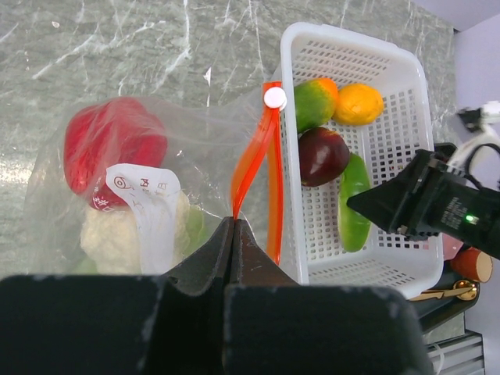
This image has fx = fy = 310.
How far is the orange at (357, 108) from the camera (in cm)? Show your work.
Actual size ≈ 6.2 cm
Edges: (357, 83), (357, 125)
Size in pixels = 125 − 83 = 42 px
Distance from the camera = focal length × actual size ÷ size in pixels = 310 × 6.2 ÷ 42 = 45.8 cm
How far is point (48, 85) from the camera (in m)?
0.322
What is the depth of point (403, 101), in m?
0.478
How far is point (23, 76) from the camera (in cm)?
31.3
